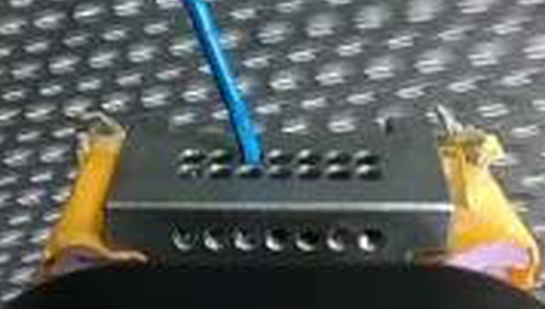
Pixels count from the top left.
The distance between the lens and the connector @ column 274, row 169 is 0.12 m.
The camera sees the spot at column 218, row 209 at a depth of 0.11 m.
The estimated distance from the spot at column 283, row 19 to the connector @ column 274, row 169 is 0.25 m.
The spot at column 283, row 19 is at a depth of 0.36 m.
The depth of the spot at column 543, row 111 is 0.34 m.
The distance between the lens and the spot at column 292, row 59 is 0.36 m.
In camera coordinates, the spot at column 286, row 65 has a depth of 0.36 m.
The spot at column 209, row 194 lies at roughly 0.11 m from the camera.
